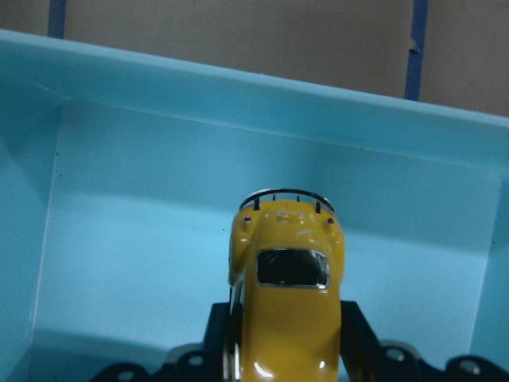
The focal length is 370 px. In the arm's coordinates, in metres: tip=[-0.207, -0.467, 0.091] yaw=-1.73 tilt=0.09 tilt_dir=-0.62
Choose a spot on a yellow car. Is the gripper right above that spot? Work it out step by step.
Yellow car: at (287, 244)
Spot straight below the gripper: (283, 326)
Error right in the picture ~ 0.000 m
Error up in the picture ~ 0.038 m
Picture right, in the arm's axes = (cos(yaw), sin(yaw)) = (cos(-1.73), sin(-1.73)) = (-0.159, -0.987)
Picture up, in the arm's axes = (-sin(yaw), cos(yaw)) = (0.987, -0.159)
Move = error right * picture right + error up * picture up = 0.000 * (-0.159, -0.987) + 0.038 * (0.987, -0.159) = (0.038, -0.006) m
Goal = tip + move = (-0.207, -0.467) + (0.038, -0.006) = (-0.169, -0.473) m
Length of the move = sqrt(0.038**2 + (-0.006)**2) = 0.038 m
Lined up (within 0.02 m)? 0.038 >= 0.02, so no
